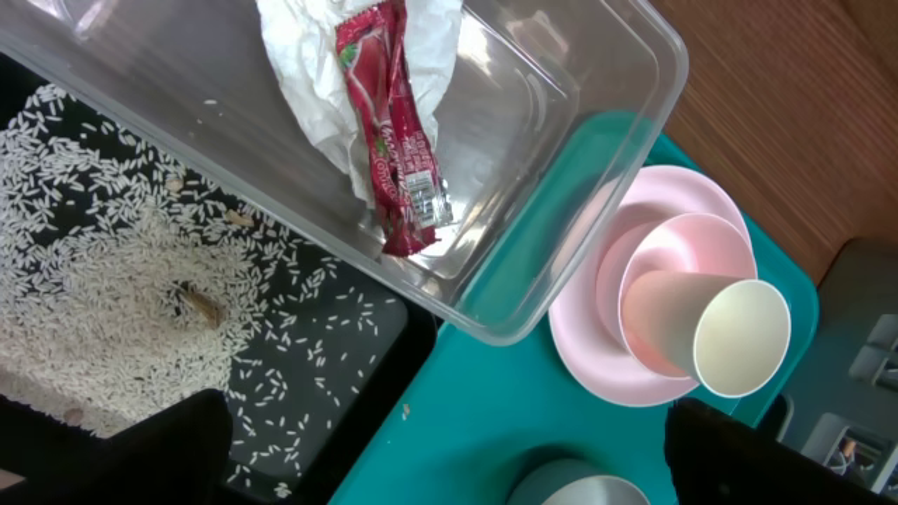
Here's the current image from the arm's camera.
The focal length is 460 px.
How do I get my jaws over to the red sauce packet located at (393, 140)? Need all three directions.
Answer:
left by 1.3 inches, up by 0.7 inches, forward by 7.2 inches
My camera shows the crumpled napkin located at (303, 56); should I move up or down in this frame to point straight at it?
Answer:
up
How far across, left or right, is the tray located at (407, 411) from the jaws?
Answer:
left by 1.2 inches
Looking at this frame, how far are the fingertips from the small cup located at (741, 337)?
Answer:
10.9 inches
